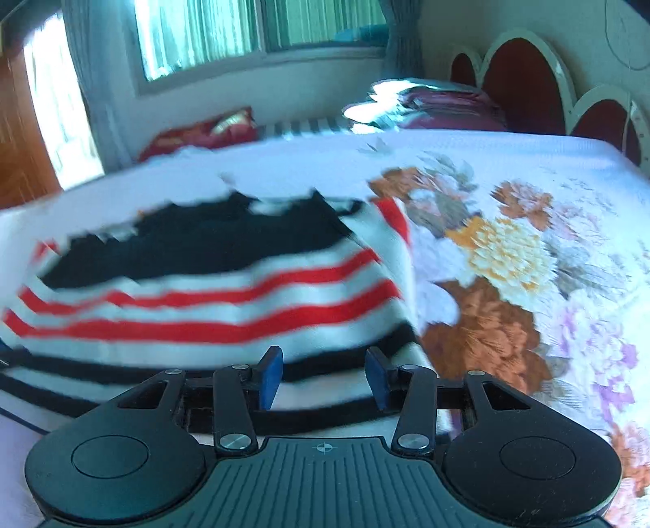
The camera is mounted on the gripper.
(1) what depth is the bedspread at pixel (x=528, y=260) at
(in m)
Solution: 0.240 m
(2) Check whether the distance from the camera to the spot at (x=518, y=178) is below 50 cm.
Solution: yes
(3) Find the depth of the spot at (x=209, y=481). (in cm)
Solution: 4.4 cm
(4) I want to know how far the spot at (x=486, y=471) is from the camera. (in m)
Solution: 0.043 m
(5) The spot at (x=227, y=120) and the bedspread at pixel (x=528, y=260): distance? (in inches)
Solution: 63.5 in
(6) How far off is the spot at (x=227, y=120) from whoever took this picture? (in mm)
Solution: 1414 mm
